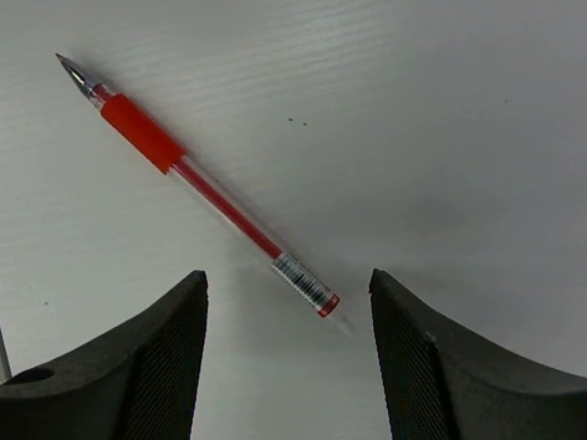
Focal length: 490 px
(1) The red pen at <200, 184> is how far from the camera in meters?
Solution: 0.163
(2) The point at <332, 128> is how far from the red pen at <200, 184> in meters?
Solution: 0.047
(3) The point at <95, 380> or the point at <481, 225>, which one's closer?
Solution: point at <95, 380>
(4) What's the depth to the point at <491, 313> in meters?
Solution: 0.161
